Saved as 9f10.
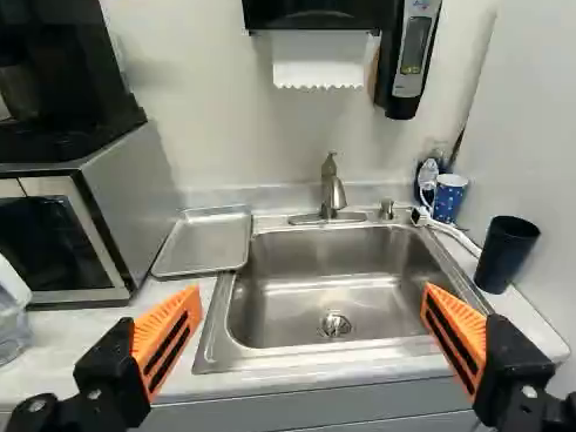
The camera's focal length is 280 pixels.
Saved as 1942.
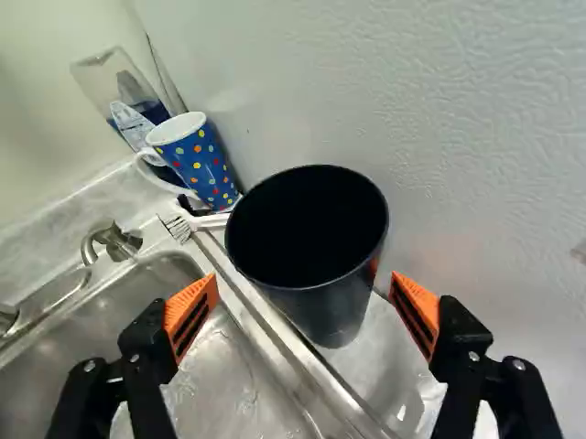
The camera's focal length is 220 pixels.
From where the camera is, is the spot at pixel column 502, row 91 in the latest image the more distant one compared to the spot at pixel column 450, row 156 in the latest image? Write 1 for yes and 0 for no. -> 0
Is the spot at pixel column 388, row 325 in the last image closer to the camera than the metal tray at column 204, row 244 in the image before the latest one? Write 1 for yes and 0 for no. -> 1
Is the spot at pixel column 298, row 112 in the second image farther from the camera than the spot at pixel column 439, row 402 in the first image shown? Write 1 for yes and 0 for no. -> 0
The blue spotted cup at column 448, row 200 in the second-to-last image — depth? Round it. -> 32 in
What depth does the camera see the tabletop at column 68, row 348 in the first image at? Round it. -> 22 in
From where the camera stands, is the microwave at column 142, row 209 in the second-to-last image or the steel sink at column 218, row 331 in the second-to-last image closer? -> the steel sink
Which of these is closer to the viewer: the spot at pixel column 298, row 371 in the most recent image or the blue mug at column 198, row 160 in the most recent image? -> the spot at pixel column 298, row 371 in the most recent image
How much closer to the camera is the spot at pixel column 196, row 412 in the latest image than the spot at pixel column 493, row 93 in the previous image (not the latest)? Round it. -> 12 in
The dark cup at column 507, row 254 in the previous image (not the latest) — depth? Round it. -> 22 in
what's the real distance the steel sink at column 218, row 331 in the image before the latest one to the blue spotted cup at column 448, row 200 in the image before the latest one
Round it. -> 28 in
